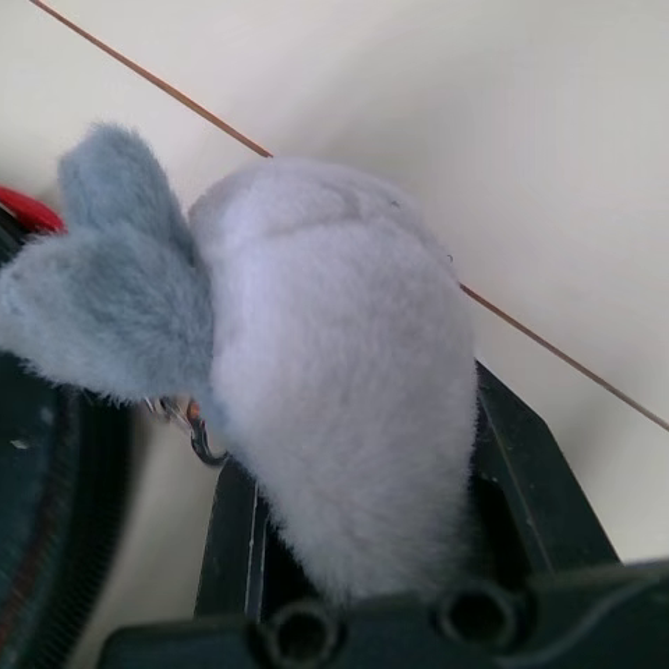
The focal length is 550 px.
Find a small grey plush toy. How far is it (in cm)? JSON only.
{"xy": [331, 390], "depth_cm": 5.7}
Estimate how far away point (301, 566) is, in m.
0.061
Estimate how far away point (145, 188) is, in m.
0.058
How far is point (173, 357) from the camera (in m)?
0.056
